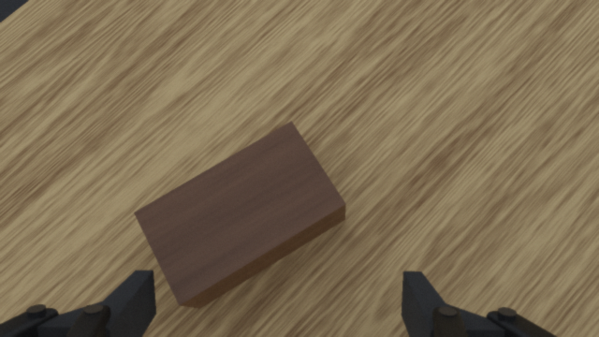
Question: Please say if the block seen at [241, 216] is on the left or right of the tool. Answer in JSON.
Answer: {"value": "left"}

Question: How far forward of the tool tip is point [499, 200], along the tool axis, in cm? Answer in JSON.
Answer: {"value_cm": 2.7}

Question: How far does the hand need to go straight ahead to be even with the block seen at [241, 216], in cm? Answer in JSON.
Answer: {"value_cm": 0.5}

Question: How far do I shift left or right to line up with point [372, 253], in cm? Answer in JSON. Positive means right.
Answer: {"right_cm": 3.3}

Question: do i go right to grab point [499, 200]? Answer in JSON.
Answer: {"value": true}

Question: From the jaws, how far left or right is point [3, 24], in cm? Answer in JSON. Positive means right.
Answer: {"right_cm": -13.0}

